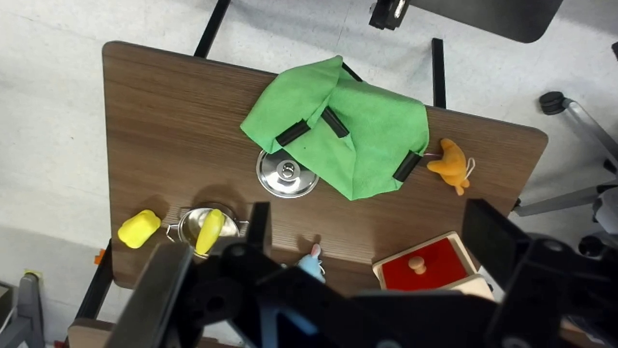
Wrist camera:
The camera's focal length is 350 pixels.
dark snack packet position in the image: Not found
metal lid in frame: True
